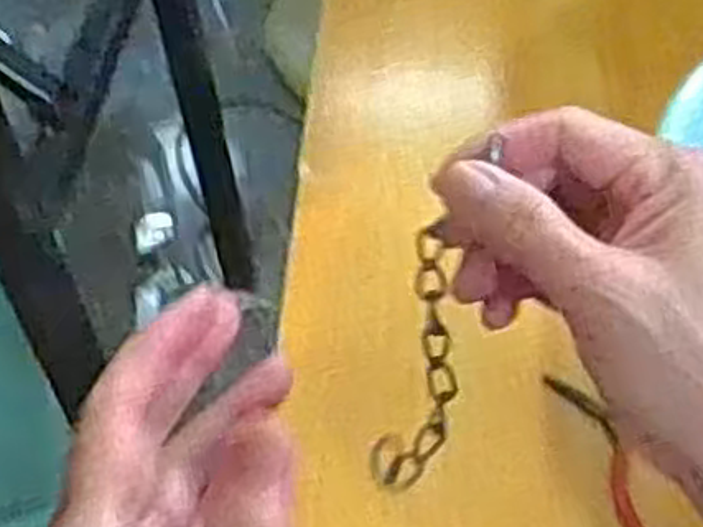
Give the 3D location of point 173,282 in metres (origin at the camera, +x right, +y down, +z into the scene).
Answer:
(-0.199, 0.019, 1.330)

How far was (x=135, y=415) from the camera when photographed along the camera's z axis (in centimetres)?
30.6

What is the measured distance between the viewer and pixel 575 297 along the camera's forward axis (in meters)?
0.308

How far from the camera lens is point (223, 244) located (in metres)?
1.237

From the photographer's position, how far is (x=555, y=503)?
1.976 ft

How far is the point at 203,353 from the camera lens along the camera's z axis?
33.4cm

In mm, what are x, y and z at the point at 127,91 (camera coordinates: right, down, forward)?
(-274, -216, 1432)

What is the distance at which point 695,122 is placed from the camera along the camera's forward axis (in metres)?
0.649

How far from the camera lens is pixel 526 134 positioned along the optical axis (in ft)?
1.094

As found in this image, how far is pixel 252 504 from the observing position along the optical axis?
0.924 ft

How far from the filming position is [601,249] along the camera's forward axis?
1.018 feet
